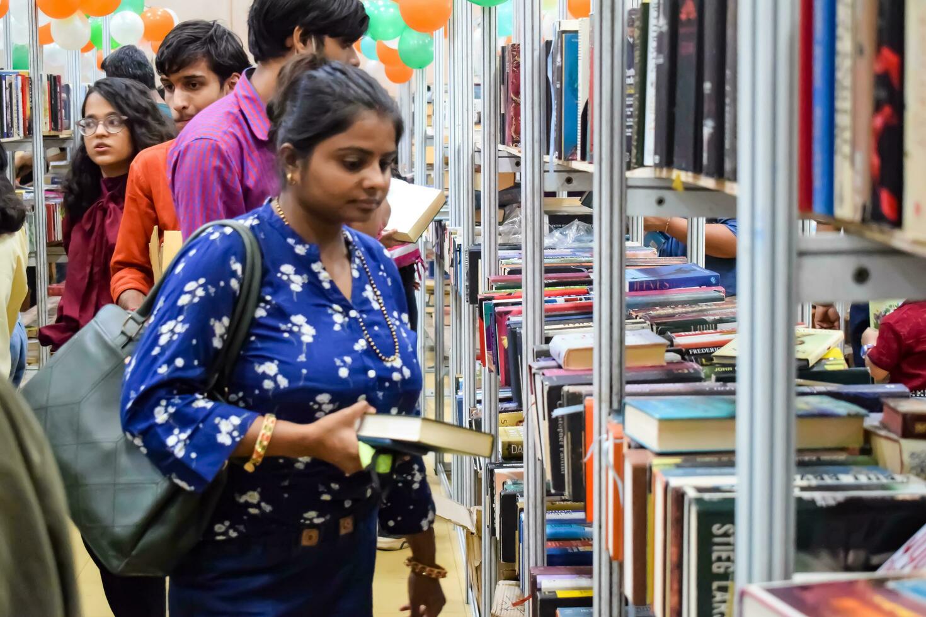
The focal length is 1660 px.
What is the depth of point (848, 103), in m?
1.402
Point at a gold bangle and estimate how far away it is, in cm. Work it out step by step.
Pixel: (261, 443)
Endpoints: (249, 472), (272, 414)
Size in pixels = sqrt((272 - 249)**2 + (472 - 414)**2) = 62 px
Physical size ~ 7.2 cm
Depth = focal length * physical size / size in pixels = 1660 * 7.2 / 62 = 192.8 cm
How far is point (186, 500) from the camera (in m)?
1.972
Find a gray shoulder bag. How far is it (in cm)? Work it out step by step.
Pixel: (106, 453)
Endpoints: (108, 567), (200, 228)
Size in pixels = sqrt((200 - 108)**2 + (567 - 228)**2) = 351 px
Physical size ~ 42.2 cm
Depth = focal length * physical size / size in pixels = 1660 * 42.2 / 351 = 199.6 cm
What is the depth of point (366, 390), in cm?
200.1
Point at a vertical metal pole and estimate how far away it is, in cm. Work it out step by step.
Pixel: (440, 232)
Endpoints: (440, 31), (440, 472)
Size in pixels = 472 - 31 = 441 px
Physical size ~ 127.4 cm
Depth = focal length * physical size / size in pixels = 1660 * 127.4 / 441 = 479.6 cm
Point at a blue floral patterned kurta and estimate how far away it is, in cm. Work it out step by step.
Pixel: (275, 379)
Endpoints: (208, 232), (336, 518)
Size in pixels = sqrt((336 - 208)**2 + (518 - 232)**2) = 313 px
Physical size ~ 37.2 cm
Depth = focal length * physical size / size in pixels = 1660 * 37.2 / 313 = 197.3 cm
